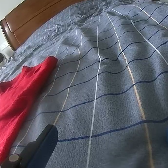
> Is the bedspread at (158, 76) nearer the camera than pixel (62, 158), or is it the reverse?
Pixel (62, 158).
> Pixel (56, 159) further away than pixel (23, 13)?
Nope.
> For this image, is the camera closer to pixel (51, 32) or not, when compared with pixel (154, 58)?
Nope.
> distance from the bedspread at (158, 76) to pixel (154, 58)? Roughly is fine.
4 cm.
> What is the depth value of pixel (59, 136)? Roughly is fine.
14 cm.
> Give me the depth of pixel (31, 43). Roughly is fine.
144 cm.
